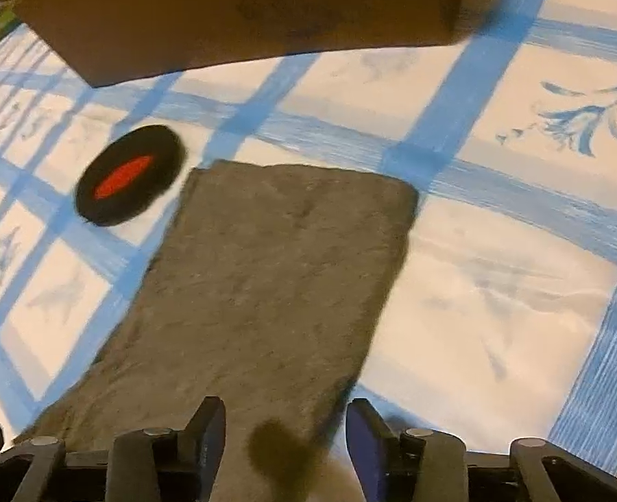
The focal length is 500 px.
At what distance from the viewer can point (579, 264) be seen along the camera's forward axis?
172mm

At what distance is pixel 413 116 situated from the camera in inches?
9.65

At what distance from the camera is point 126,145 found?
33.1cm

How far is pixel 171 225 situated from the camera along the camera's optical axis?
269mm

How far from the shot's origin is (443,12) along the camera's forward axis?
9.72 inches

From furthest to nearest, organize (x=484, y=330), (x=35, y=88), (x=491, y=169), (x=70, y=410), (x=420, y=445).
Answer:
(x=35, y=88)
(x=70, y=410)
(x=491, y=169)
(x=484, y=330)
(x=420, y=445)

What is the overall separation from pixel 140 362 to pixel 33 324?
124 millimetres

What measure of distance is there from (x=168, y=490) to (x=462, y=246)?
14.9 centimetres

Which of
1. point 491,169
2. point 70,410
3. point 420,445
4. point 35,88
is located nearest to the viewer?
point 420,445

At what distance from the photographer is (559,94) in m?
0.21

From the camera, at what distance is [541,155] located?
202 millimetres

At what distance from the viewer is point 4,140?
505 mm

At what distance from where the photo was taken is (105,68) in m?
0.40

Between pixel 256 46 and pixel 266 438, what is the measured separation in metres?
0.25

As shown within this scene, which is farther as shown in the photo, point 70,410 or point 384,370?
point 70,410

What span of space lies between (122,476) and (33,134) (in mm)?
488

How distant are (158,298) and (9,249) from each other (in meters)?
0.21

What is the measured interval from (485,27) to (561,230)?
137 mm

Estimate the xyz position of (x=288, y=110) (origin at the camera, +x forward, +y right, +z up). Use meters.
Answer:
(0.288, -0.011, 0.081)

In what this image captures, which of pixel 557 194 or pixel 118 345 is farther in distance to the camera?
pixel 118 345

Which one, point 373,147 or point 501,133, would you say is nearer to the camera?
point 501,133

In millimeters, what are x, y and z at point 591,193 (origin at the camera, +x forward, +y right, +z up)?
(183, 113, 25)

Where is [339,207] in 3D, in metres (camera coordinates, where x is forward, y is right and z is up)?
(0.222, 0.013, 0.019)
